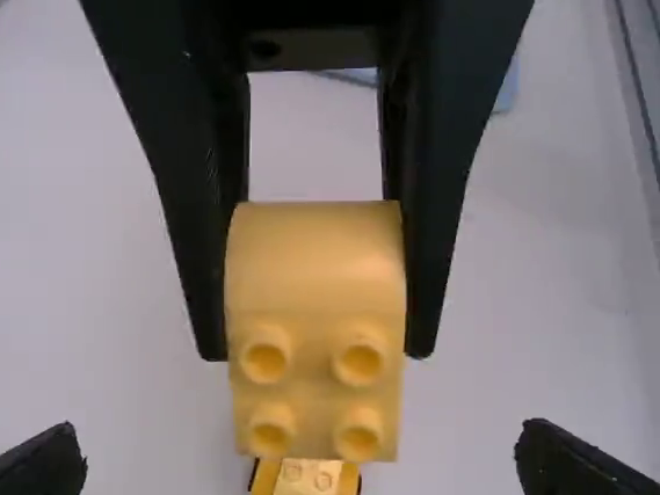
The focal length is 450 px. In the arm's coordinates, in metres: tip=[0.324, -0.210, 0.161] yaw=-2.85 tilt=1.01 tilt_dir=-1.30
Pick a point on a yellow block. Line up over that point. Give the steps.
Yellow block: pixel (314, 271)
Spot straight below the gripper: (301, 446)
Error right in the image ~ 0.001 m
Error up in the image ~ 0.021 m
Image right, in the arm's axes = (cos(yaw), sin(yaw)) = (cos(-2.85), sin(-2.85)) = (-0.958, -0.287)
Image up, in the arm's axes = (-sin(yaw), cos(yaw)) = (0.287, -0.958)
Move = error right * image right + error up * image up = 0.001 * (-0.958, -0.287) + 0.021 * (0.287, -0.958) = (0.005, -0.020) m
Target = tip + move = (0.324, -0.210) + (0.005, -0.020) = (0.329, -0.230) m
Length of the move = sqrt(0.005**2 + (-0.020)**2) = 0.021 m
Lined up to begin with (within 0.02 m)? 0.021 >= 0.02, so no
